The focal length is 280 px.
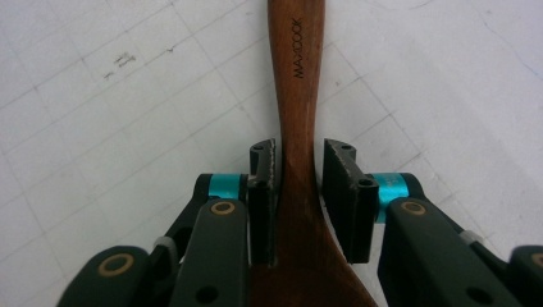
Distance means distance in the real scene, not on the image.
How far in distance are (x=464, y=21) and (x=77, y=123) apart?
6.75 inches

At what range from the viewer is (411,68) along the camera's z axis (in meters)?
0.116

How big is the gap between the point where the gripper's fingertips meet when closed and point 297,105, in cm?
3.1

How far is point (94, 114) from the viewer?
0.389 feet

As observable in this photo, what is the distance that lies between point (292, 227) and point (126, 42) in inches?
4.26

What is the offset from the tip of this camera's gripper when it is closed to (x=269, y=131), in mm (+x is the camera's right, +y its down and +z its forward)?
(-10, -15, 1)

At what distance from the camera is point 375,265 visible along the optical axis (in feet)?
0.295

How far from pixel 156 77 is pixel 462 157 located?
130 millimetres

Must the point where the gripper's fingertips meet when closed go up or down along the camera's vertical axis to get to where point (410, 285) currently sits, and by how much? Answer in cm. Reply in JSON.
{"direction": "down", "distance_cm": 1.9}

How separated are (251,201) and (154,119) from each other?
2.73 inches

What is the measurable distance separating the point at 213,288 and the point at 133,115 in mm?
95

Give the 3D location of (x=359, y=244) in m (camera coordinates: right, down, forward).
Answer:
(0.023, 0.024, 0.073)

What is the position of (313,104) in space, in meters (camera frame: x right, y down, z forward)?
(0.014, -0.016, 0.092)

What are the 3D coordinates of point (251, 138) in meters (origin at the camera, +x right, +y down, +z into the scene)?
(-0.008, -0.006, 0.114)

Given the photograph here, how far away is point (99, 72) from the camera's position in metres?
0.122

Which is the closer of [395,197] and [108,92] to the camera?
[395,197]

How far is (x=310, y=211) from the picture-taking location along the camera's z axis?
0.292 feet

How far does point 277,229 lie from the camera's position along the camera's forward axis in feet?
0.289

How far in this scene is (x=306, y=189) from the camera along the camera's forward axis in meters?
0.090

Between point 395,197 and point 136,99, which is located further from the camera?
point 136,99

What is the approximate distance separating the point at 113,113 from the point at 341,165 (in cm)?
9.8

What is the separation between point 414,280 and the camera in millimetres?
52

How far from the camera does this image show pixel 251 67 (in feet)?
0.390

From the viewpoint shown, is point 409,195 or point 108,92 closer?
point 409,195

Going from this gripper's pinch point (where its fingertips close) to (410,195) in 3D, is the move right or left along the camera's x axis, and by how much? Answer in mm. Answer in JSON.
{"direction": "right", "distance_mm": 28}
